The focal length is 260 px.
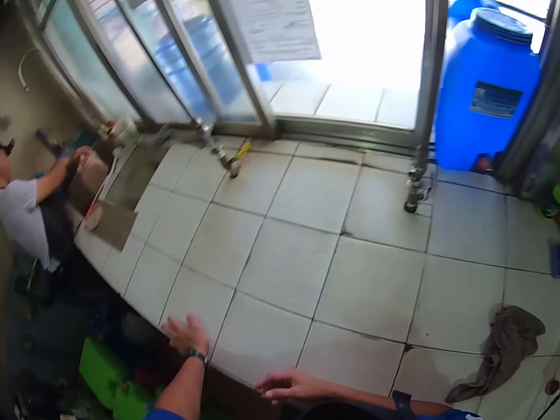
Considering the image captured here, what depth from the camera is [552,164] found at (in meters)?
0.294

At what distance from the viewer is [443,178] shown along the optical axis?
53.5cm

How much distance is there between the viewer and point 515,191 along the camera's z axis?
44.5 centimetres

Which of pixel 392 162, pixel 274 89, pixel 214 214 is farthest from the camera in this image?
pixel 274 89

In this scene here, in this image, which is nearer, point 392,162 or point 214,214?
point 392,162

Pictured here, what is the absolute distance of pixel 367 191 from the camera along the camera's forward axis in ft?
1.970

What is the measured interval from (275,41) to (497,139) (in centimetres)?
56.5

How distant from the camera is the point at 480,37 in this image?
25.6 cm

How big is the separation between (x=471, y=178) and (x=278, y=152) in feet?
1.820

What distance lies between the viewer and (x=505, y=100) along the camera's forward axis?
299 mm

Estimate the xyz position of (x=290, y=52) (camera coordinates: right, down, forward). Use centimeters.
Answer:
(0.8, -37.1, 52.3)

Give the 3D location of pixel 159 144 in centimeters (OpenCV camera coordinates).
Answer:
(-54.5, -27.6, 101.9)

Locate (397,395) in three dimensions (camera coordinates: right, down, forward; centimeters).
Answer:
(14.4, 26.0, 25.6)

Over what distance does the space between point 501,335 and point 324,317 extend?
380 mm

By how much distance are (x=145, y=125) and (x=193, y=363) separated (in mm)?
1080

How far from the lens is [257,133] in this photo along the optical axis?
0.796m

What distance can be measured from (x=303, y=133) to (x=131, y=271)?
0.747 m

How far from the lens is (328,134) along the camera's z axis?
75.0 centimetres

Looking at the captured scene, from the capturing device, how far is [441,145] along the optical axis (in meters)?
0.523

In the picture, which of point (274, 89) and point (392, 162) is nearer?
point (392, 162)

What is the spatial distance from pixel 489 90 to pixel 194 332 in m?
0.823

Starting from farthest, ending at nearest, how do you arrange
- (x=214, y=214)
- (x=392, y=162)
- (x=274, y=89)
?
(x=274, y=89) > (x=214, y=214) > (x=392, y=162)
